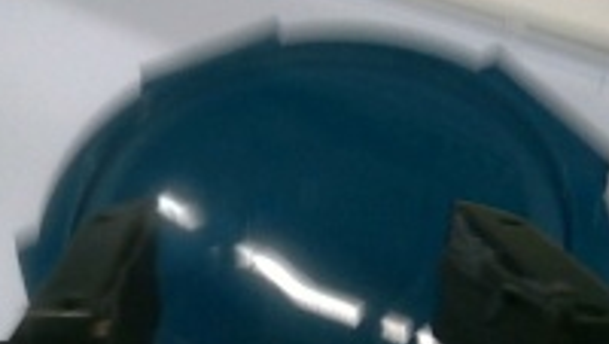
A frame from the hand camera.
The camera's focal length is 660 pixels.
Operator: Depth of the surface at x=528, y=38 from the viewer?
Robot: 318 mm
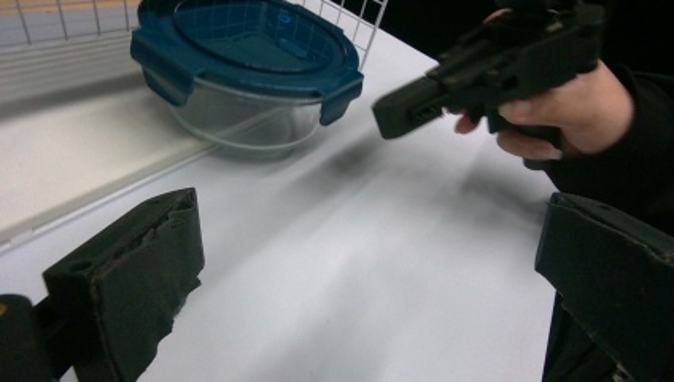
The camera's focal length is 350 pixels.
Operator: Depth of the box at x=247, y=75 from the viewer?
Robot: 201 mm
